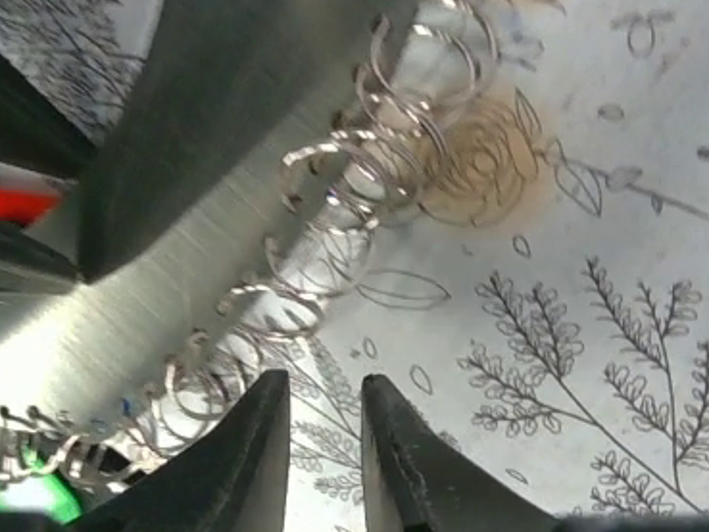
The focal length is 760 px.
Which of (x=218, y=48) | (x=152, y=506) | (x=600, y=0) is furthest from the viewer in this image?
(x=218, y=48)

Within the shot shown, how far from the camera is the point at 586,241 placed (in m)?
0.147

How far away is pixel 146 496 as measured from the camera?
8.3 centimetres

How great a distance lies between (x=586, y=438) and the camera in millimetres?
155

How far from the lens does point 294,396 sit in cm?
17.6

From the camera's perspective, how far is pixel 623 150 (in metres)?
0.141

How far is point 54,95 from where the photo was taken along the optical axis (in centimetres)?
17.9

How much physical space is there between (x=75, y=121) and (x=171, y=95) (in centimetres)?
3.2

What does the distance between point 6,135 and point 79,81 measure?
2.6 cm

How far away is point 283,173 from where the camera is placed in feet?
0.516

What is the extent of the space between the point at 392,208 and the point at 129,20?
2.88 inches

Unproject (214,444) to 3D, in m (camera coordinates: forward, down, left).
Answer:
(0.102, 0.025, 0.019)

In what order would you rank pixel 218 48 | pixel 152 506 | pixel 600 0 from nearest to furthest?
1. pixel 152 506
2. pixel 600 0
3. pixel 218 48

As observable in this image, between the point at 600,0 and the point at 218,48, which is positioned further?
the point at 218,48

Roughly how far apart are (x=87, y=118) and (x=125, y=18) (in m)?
0.025

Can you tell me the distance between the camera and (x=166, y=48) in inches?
6.39

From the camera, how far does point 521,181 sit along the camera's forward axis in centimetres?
14.8

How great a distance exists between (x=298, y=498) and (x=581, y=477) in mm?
67

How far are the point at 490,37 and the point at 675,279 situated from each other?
57 millimetres

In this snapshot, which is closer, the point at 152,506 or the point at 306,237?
the point at 152,506

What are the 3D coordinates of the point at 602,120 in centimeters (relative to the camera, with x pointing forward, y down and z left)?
(14.1, -2.7, -4.5)

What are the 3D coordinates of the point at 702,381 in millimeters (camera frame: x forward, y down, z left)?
(145, 22, -67)

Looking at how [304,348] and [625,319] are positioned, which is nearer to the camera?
[625,319]
